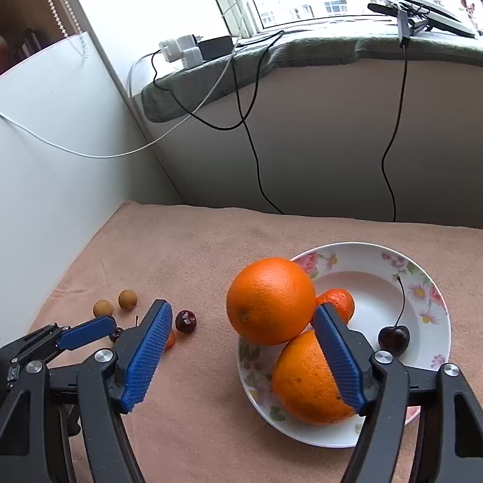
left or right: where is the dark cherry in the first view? right
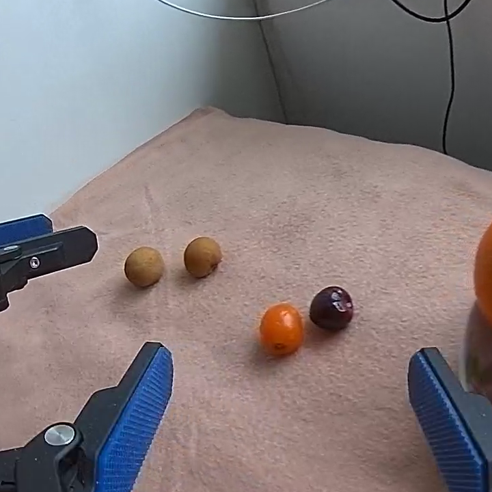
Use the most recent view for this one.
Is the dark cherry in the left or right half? right
